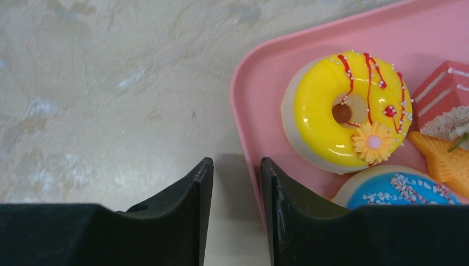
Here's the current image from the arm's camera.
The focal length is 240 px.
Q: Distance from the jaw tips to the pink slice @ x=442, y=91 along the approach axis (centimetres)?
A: 1.3
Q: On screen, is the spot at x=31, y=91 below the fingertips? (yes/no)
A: no
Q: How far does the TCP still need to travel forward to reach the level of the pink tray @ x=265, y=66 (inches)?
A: 2.1
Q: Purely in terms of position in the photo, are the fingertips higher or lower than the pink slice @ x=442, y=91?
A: lower
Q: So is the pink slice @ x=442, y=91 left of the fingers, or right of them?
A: right
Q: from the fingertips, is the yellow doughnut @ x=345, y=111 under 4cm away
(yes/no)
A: no
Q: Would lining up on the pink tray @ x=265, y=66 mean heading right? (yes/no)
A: yes
